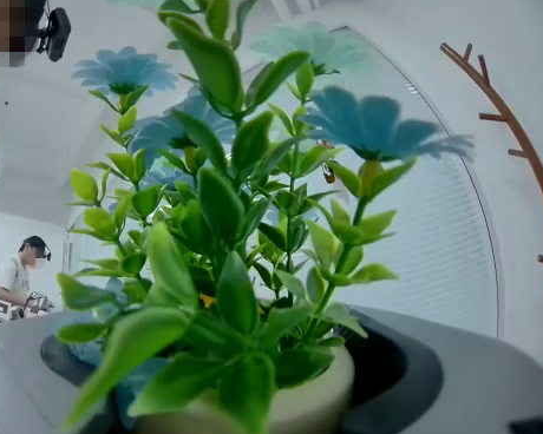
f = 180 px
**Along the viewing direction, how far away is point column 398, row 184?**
20.5 inches

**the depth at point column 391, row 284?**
19.4 inches

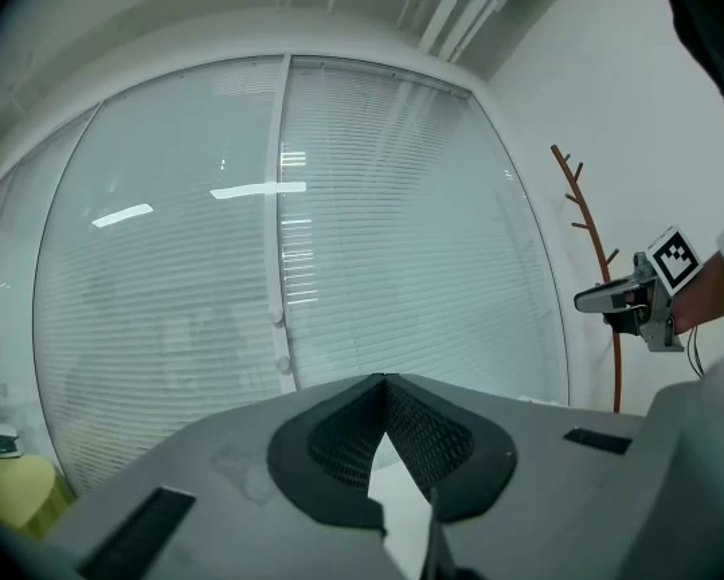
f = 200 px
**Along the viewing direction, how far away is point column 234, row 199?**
17.5 inches

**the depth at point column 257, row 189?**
18.1 inches

